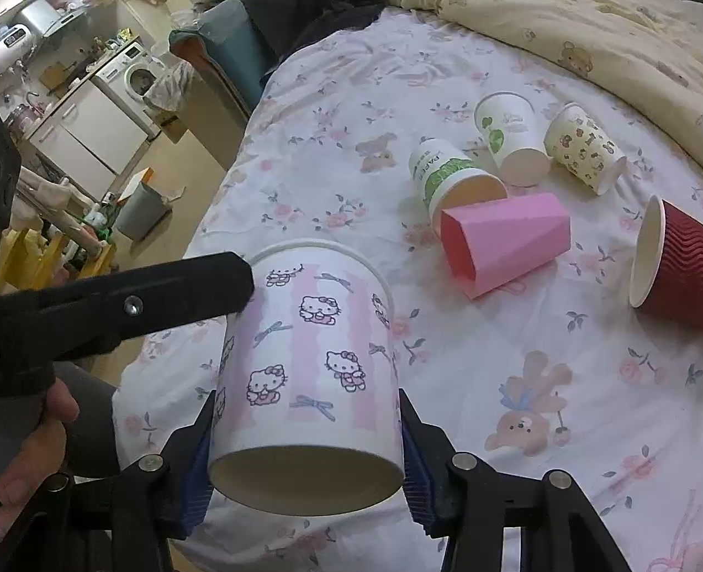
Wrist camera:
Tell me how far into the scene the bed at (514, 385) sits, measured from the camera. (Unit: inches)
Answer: 8 in.
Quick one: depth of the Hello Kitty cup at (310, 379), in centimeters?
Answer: 8 cm.
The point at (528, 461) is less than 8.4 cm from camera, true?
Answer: No.
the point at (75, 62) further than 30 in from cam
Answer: Yes.
